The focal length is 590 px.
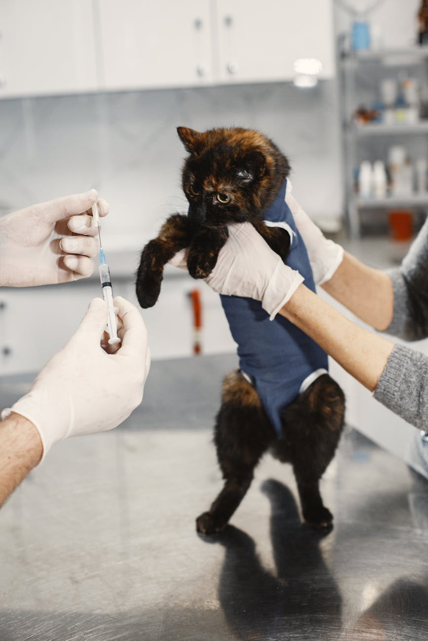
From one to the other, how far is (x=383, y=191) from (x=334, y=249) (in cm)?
197

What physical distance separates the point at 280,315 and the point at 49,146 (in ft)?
8.49

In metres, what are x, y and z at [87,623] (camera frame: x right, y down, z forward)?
(-0.18, 0.42, 0.81)

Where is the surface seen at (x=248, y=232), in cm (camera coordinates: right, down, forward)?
(6, -15, 103)

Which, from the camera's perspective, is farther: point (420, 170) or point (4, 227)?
point (420, 170)

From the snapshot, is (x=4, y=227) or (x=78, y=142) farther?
(x=78, y=142)

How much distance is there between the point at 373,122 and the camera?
9.85 feet

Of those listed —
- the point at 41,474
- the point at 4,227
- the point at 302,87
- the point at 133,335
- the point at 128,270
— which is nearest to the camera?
the point at 133,335

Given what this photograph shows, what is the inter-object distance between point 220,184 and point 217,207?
5cm

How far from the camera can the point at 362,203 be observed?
3.00 metres

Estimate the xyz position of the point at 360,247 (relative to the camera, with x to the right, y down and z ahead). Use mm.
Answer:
(768, -385, 3090)

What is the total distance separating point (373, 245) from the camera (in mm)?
3141

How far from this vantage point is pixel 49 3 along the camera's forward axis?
8.89 feet

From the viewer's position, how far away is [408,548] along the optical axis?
3.13 ft

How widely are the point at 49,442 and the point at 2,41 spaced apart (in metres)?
2.58

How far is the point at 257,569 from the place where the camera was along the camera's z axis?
0.90 metres

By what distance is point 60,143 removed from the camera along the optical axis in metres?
3.23

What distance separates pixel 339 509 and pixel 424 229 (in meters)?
0.67

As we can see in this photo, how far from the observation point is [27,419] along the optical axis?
73 cm

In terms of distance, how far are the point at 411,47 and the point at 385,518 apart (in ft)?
8.63

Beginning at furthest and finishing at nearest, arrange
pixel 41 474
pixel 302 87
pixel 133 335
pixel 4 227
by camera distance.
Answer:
pixel 302 87, pixel 41 474, pixel 4 227, pixel 133 335

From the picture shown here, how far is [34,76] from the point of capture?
2771 millimetres

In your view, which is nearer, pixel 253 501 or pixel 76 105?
pixel 253 501
